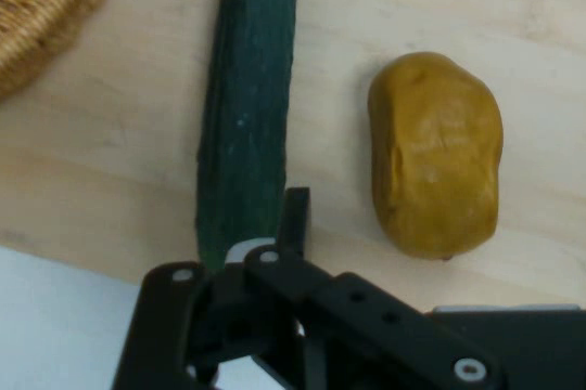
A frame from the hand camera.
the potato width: 6 cm
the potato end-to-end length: 9 cm
